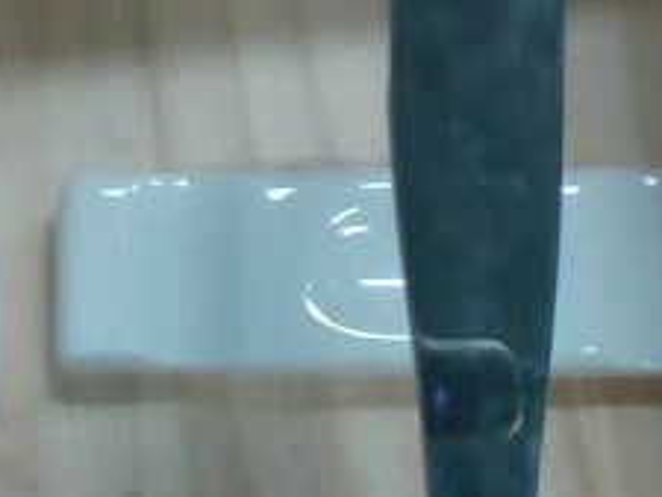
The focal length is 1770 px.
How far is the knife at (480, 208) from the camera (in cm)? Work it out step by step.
Real size ≈ 1.5 cm
Edges: (398, 207), (560, 210)
Apparent size = √((560 - 398)² + (210 - 207)²) = 162 px
Depth = focal length · real size / apparent size = 1770 · 1.5 / 162 = 16.4 cm
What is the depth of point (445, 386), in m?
0.173
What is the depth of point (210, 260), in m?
0.292
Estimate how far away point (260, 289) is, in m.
0.291
